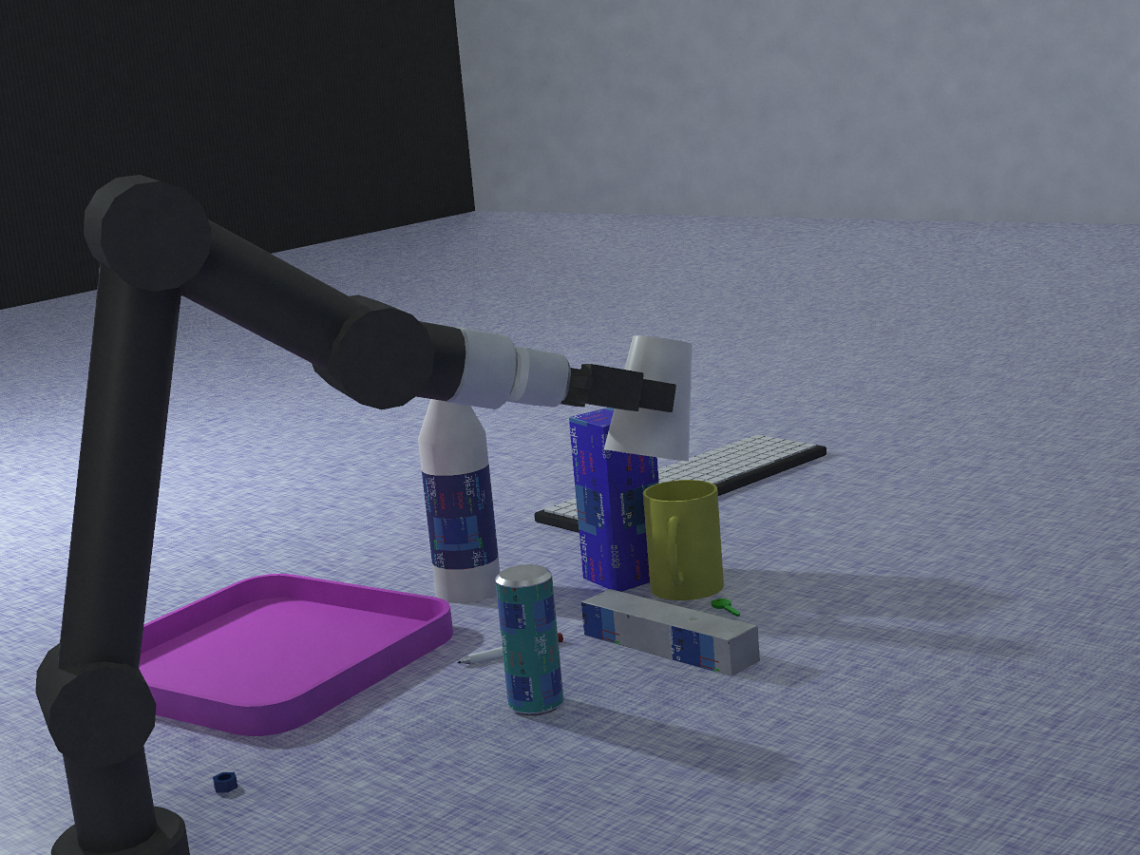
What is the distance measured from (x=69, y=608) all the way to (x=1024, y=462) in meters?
1.37

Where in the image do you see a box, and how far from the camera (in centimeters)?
(672,632), 163.0 centimeters

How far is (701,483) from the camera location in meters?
1.84

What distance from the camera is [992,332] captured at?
2.99 m

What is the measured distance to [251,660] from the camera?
172.9 centimetres

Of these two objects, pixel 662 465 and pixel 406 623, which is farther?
pixel 662 465

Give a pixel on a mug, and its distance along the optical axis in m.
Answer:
(683, 540), 1.782 m

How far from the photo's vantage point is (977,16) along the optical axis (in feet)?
13.84

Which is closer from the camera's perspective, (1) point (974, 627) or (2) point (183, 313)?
(1) point (974, 627)

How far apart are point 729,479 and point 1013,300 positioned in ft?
4.31

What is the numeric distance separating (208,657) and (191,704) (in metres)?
0.17

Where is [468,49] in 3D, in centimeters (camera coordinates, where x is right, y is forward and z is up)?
(-33.5, 544.1, 125.0)

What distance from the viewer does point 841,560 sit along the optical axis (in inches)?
74.09

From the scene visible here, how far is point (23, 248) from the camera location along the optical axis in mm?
4371

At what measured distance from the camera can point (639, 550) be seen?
1.85 metres

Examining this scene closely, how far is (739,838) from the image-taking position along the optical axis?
1.28 metres

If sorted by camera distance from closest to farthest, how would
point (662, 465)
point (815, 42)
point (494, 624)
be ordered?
point (494, 624) → point (662, 465) → point (815, 42)

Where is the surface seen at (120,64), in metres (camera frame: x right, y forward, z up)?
(-1.240, 4.531, 1.002)

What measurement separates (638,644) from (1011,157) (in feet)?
9.64
